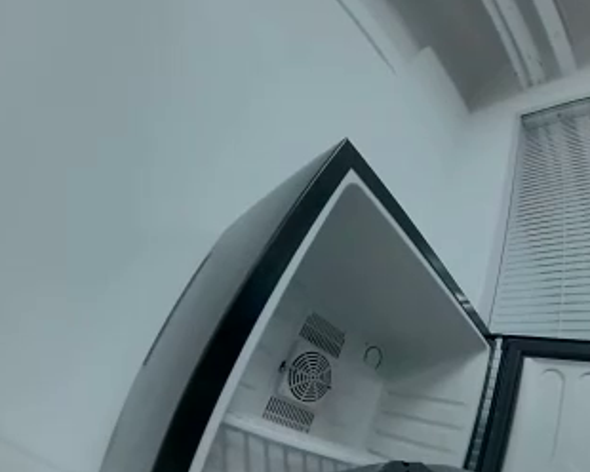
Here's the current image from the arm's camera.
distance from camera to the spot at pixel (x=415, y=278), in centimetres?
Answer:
34.0 cm
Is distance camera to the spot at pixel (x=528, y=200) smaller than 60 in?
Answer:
Yes
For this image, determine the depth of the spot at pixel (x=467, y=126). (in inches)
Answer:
49.4 in
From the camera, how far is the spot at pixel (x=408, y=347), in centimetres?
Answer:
46.9 cm
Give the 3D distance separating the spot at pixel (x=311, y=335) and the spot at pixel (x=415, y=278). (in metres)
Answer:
0.203 m
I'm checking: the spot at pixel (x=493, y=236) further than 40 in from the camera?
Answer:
No
